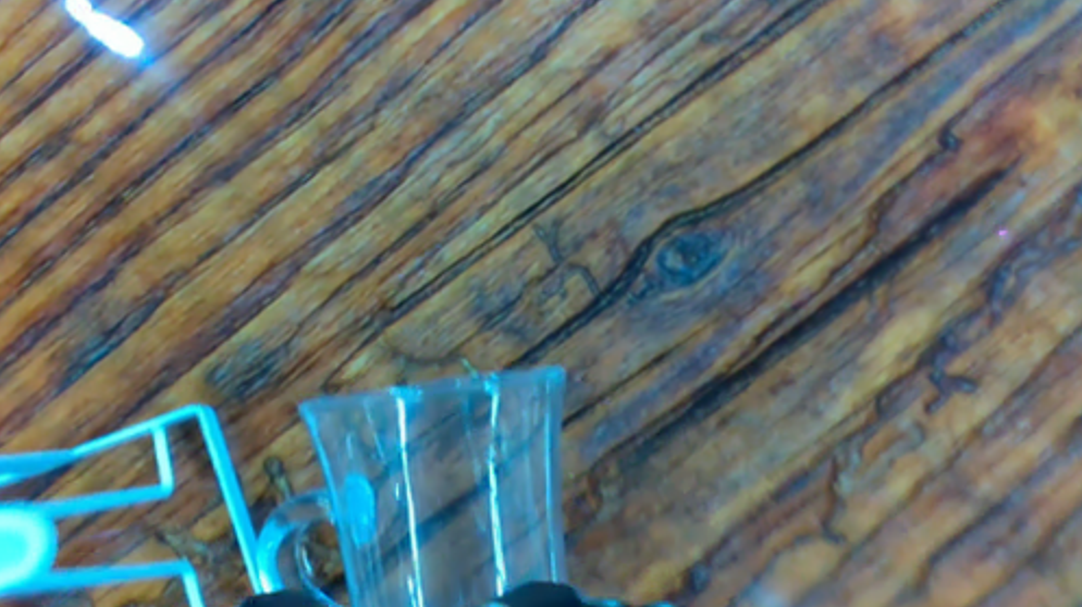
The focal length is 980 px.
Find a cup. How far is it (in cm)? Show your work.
Position in the image: (438, 501)
Edges: (272, 511), (558, 490)
Span in the image = √((558 - 272)² + (511 - 490)²) = 287 px
Physical span ≈ 10.7 cm
Depth = focal length × physical span / span in the image = 980 × 10.7 / 287 = 36.5 cm
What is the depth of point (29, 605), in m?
0.40
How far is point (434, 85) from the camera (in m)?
0.39
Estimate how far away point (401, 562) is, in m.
0.38
